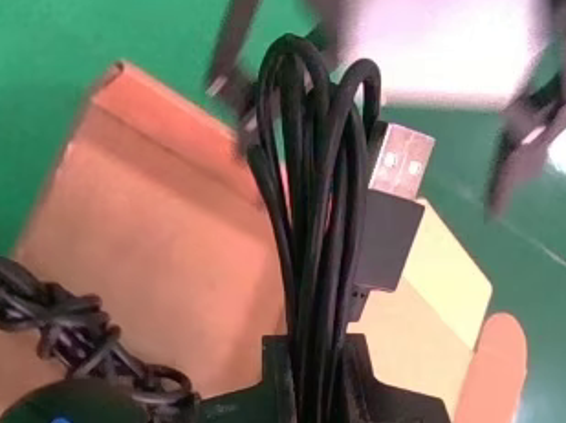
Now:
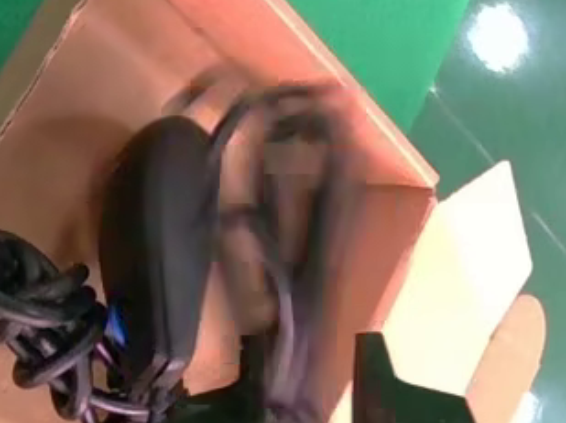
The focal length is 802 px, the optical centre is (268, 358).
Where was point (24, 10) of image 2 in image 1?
[53, 153]
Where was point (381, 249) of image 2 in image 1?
hidden
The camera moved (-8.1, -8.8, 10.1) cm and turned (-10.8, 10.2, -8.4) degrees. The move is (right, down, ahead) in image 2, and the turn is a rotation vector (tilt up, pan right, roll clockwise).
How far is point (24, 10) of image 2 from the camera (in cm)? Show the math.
In image 1: (53, 153)
Lens distortion: small
With the camera's turn undone = (53, 153) rotated by (10.8, -10.2, 8.4) degrees = (-83, -85)
Parallax in x = -83 − 24 = -107 px
Pixels from centre = -83 − 268 = -351 px
Depth = (focal length × move right − pixels from centre × move ahead) / parallax = (802 × (-8.1) − (-351) × 10.1) / (-107) = (-6496.2 − (-3545.1)) / (-107) = -2951.1 / (-107) = 27.6 cm
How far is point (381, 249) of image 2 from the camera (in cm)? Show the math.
In image 1: hidden, so can't triangulate
Depth ≈ 34.5 cm
